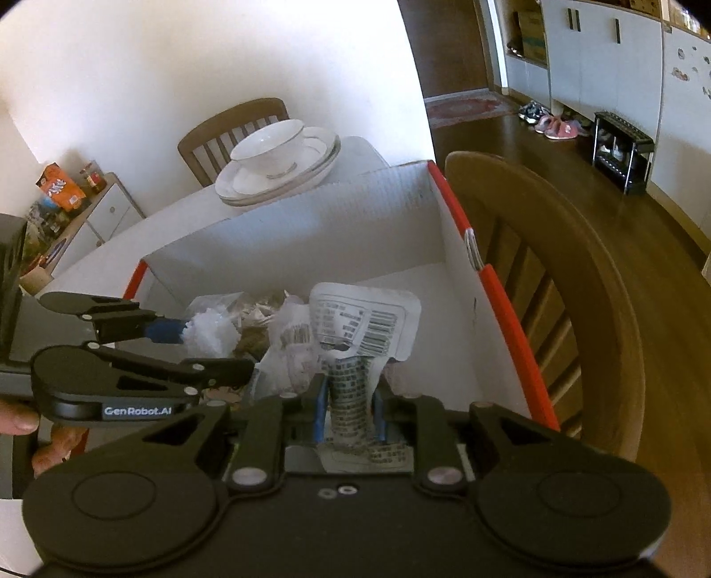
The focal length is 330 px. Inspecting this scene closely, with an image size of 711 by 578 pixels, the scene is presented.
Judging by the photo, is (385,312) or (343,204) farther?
(343,204)

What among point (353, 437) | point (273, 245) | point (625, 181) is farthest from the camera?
point (625, 181)

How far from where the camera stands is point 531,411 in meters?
0.11

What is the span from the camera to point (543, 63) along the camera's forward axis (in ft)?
4.95

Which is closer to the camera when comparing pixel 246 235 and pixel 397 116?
pixel 246 235

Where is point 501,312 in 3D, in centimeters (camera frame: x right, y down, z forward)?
(6.4, 0.1, 13.5)

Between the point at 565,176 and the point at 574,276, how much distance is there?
1.65 m

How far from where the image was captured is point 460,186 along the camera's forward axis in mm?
395

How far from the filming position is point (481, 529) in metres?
0.04

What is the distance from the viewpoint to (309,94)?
0.97 meters

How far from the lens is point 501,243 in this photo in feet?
1.19

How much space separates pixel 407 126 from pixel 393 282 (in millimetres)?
1068

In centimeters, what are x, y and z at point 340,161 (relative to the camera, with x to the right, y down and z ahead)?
(-2.2, -22.9, 47.6)

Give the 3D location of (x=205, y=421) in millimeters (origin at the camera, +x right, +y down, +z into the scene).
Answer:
(-37, 28, 74)

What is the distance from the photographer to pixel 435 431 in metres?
0.07

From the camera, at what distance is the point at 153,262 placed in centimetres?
26.4

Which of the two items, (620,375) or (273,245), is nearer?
(620,375)

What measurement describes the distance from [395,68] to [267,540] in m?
1.26

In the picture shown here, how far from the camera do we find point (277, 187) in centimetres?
38.7

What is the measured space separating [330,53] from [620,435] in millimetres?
1198

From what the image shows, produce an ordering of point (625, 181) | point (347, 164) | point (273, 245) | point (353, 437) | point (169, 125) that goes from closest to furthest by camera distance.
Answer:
point (353, 437)
point (273, 245)
point (347, 164)
point (169, 125)
point (625, 181)

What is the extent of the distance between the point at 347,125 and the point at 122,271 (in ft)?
3.06

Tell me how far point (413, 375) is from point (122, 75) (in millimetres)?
1311
